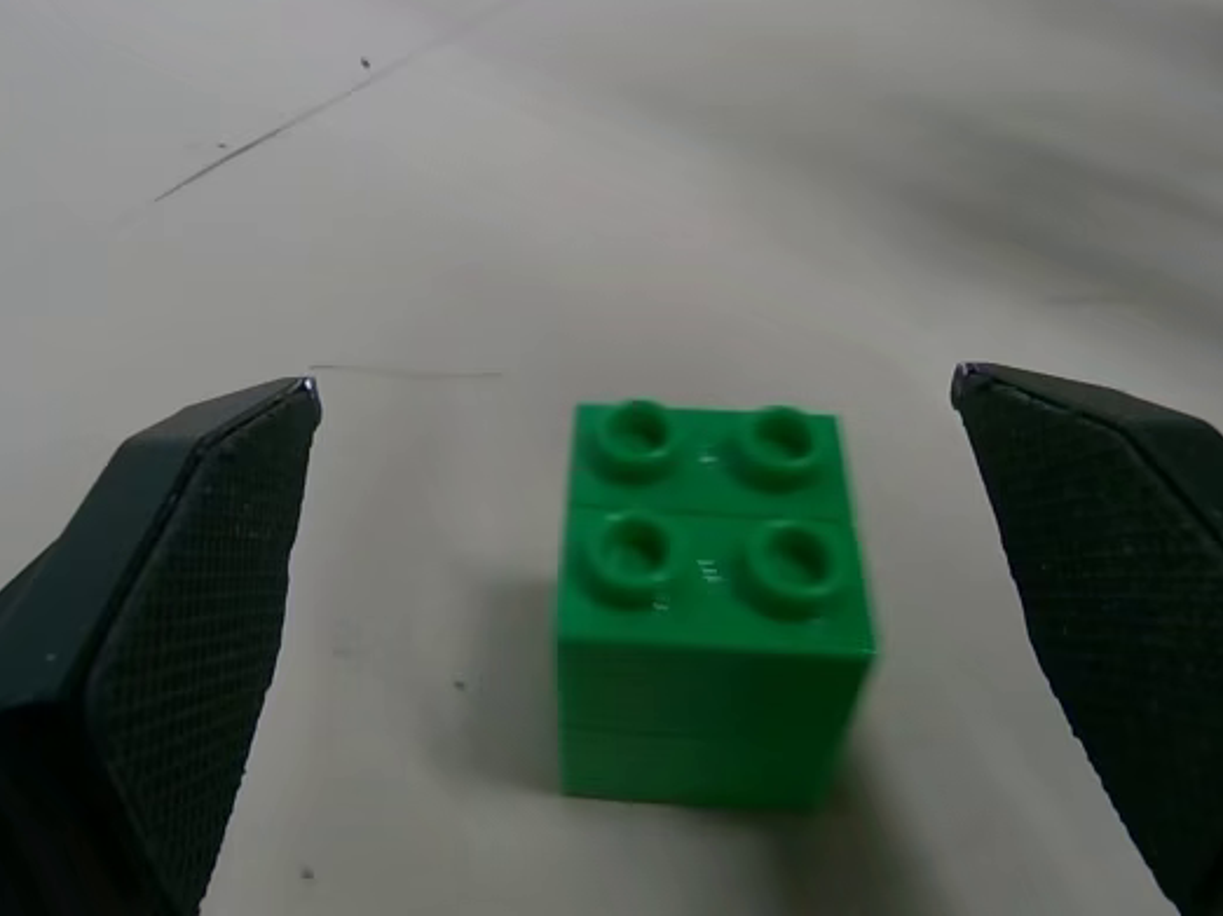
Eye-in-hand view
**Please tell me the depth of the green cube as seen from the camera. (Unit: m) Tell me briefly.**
About 0.093 metres from the camera.

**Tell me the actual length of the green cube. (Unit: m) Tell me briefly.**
Roughly 0.048 metres at its longest.

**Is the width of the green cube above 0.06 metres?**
No.

